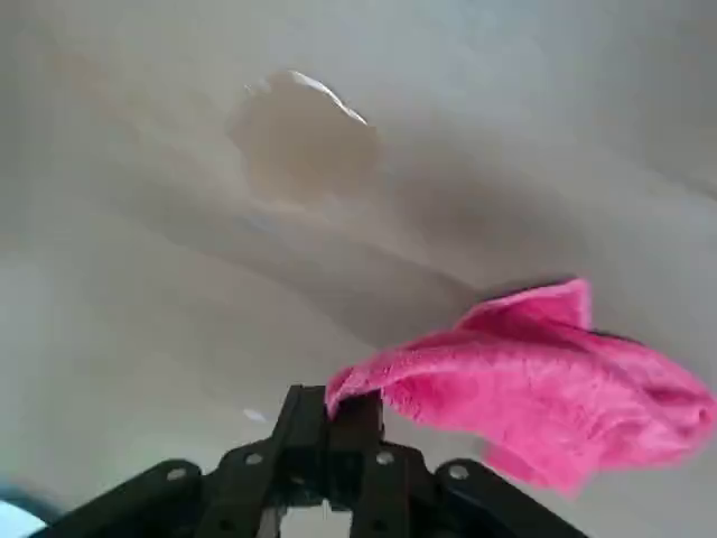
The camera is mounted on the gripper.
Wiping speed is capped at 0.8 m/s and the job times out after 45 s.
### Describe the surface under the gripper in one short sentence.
It's a smooth, light greyish-beige surface with a wet patch on it.

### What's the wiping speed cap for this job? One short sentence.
The wiping speed is capped at 0.8 m/s.

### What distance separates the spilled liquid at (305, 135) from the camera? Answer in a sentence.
Its depth is about 26.3 centimetres.

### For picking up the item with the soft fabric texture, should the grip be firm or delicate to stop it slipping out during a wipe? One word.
Firm

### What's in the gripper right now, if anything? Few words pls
a pink cloth

